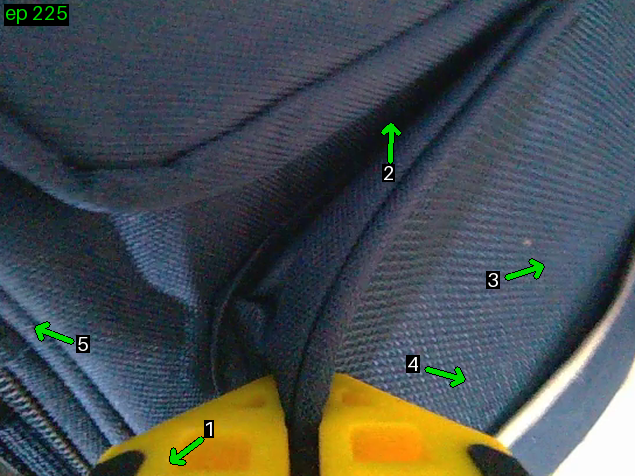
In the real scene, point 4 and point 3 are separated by 4 cm, point to point.
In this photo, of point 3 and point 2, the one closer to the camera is point 2.
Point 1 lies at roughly 6 cm from the camera.
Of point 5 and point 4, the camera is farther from point 4.
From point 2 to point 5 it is 8 cm.
